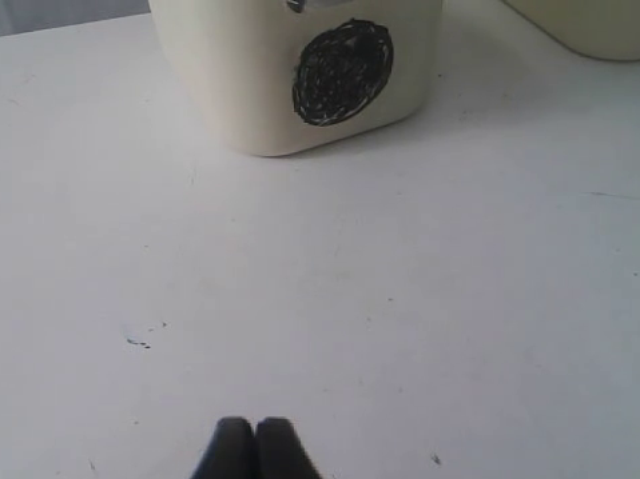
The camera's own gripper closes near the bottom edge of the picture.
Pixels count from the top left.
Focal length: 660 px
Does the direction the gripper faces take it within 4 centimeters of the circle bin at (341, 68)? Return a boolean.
false
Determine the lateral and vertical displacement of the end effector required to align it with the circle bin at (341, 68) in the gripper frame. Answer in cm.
5.4 to the right / 5.8 up
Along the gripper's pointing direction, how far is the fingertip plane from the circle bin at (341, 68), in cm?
30.1
